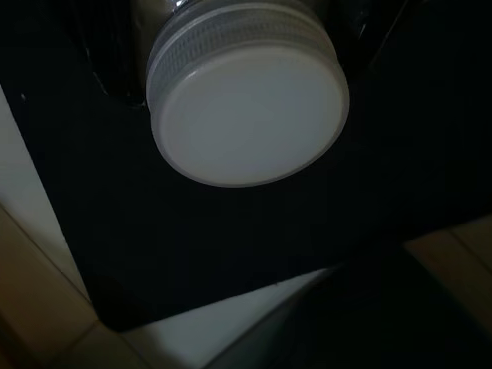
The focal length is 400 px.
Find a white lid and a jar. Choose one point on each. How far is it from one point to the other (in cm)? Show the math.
White lid: at (247, 93), depth ≈ 6.5 cm
Jar: at (241, 73), depth ≈ 6.2 cm
Offset across the image ≈ 0.3 cm
Depth offset = 6.5 - 6.2 = 0.3 cm
Total distance = sqrt(offset across the image^2 + depth offset^2) = sqrt(0.3^2 + 0.3^2) = 0.4 cm
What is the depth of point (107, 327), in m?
0.702
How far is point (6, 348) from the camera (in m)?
0.743
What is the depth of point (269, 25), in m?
0.062
